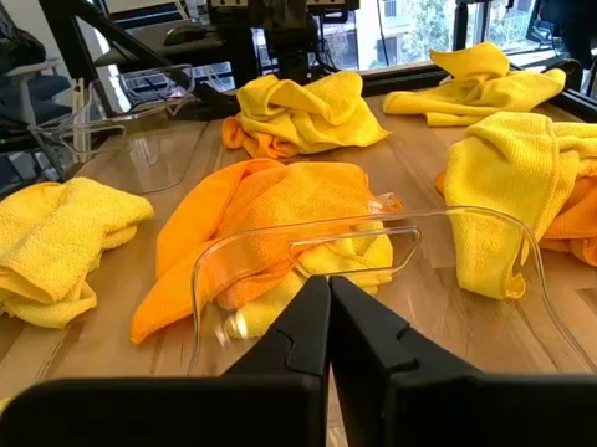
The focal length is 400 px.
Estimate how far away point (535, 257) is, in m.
0.322
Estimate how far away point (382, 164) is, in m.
0.504
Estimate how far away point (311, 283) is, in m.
0.099
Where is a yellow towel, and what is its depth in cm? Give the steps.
Location: (312, 118)
Endpoints: (228, 118), (370, 111)
Size in the image = √((370 − 228)² + (118 − 111)²) = 142 px
Real size ≈ 21.2 cm
Distance from the camera = focal length × real size ÷ size in the image = 400 × 21.2 ÷ 142 = 59.7 cm
